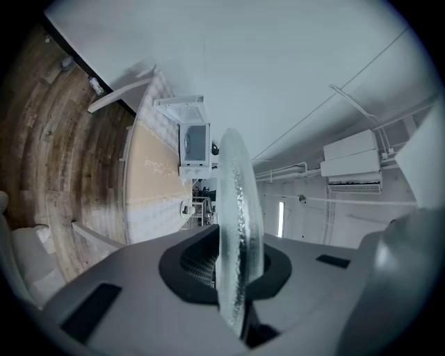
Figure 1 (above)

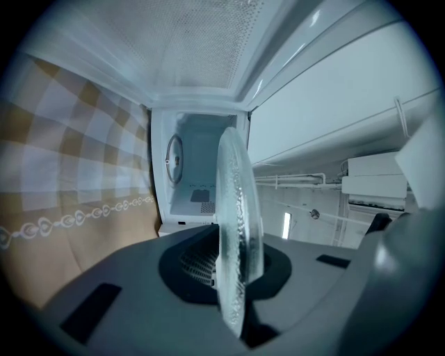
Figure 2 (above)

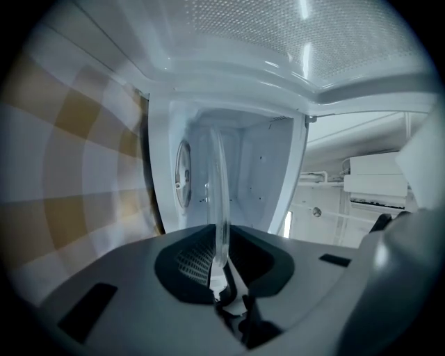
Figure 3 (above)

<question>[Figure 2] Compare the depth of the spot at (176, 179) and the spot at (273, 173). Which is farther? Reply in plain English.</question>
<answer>The more distant is the spot at (273, 173).</answer>
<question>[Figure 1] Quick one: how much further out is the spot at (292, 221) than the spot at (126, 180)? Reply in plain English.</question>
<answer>It's 2.770 metres farther away.</answer>
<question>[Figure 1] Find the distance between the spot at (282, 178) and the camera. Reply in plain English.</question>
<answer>The camera is 2.663 metres from the spot at (282, 178).</answer>
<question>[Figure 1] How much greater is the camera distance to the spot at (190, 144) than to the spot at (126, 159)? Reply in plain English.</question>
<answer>It's 0.580 metres deeper.</answer>
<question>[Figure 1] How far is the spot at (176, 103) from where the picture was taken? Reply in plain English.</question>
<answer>It's about 0.391 metres away.</answer>
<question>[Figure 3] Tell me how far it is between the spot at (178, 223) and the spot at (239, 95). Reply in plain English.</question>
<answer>About 0.206 metres apart.</answer>
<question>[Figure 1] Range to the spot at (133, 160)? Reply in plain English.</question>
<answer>The spot at (133, 160) sits about 0.328 metres away.</answer>
